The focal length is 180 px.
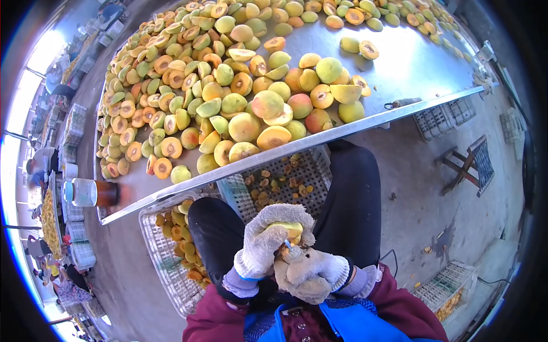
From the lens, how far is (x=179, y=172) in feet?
1.337

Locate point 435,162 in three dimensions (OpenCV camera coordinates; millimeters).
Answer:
(957, -42, 654)

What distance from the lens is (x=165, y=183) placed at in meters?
0.454

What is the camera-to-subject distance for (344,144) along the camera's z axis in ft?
1.366

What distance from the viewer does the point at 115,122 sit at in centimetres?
42.7

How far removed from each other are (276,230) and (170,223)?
728mm

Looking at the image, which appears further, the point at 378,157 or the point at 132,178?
the point at 378,157

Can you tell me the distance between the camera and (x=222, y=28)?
1.308 feet

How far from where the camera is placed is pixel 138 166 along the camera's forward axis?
0.472 metres

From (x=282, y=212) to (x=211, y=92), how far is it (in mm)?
332

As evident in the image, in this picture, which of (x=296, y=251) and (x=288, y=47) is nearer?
(x=296, y=251)

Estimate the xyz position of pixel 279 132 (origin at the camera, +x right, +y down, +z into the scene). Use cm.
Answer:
(2.2, -7.2, 33.7)

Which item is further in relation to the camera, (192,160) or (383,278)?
(192,160)

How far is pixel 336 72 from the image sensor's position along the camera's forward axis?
317 millimetres

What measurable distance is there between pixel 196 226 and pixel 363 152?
0.422m

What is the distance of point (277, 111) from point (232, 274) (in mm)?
319

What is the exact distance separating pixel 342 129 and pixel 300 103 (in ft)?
0.345

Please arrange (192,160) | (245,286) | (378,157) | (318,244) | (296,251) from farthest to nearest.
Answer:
(378,157) > (192,160) > (318,244) > (245,286) > (296,251)

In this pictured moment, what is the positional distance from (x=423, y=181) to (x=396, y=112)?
0.670 metres

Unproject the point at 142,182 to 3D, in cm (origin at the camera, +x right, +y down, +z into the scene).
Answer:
(-41.8, 4.2, 47.2)

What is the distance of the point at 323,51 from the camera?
1.328 ft

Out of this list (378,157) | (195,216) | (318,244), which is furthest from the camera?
(378,157)

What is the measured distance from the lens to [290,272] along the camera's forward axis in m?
0.204
